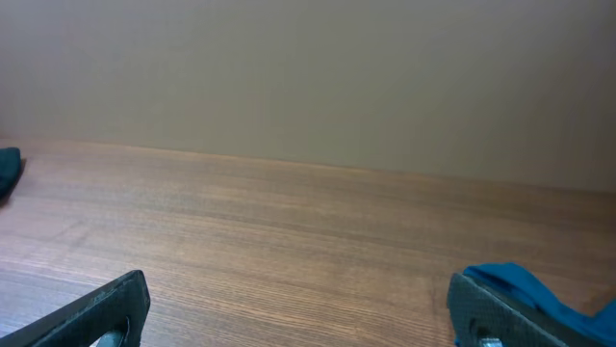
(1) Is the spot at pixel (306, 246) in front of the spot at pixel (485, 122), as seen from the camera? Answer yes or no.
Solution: yes
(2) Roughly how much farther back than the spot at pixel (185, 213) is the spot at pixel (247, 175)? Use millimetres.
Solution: 116 millimetres
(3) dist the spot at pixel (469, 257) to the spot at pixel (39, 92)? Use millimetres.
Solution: 920 millimetres
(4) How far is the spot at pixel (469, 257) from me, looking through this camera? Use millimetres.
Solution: 390 millimetres
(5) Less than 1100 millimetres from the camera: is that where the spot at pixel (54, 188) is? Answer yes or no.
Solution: yes
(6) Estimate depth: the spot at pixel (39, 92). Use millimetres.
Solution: 707 millimetres
